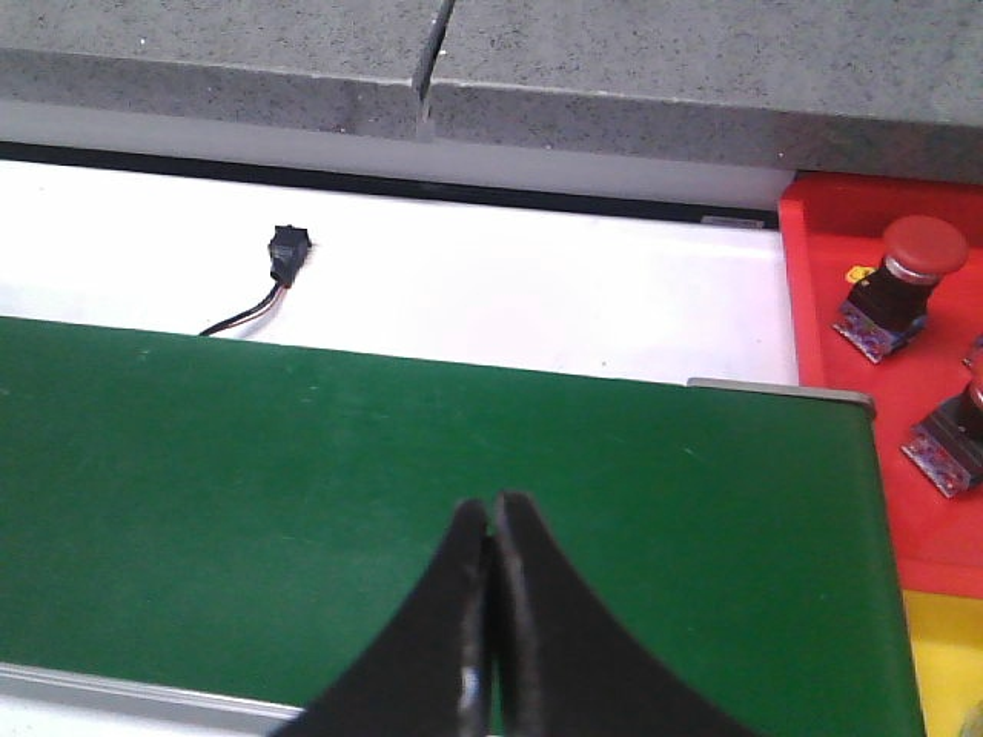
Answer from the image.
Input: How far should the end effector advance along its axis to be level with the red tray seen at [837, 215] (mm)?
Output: Approximately 359 millimetres
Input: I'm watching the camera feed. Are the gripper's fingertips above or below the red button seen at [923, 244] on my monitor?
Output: Below
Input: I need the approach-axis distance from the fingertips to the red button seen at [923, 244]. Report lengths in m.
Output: Approximately 0.260 metres
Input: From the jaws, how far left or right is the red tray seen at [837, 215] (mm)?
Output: Right: 204 millimetres
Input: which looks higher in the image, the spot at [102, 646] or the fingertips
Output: The fingertips
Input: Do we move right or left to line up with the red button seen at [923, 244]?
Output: Right
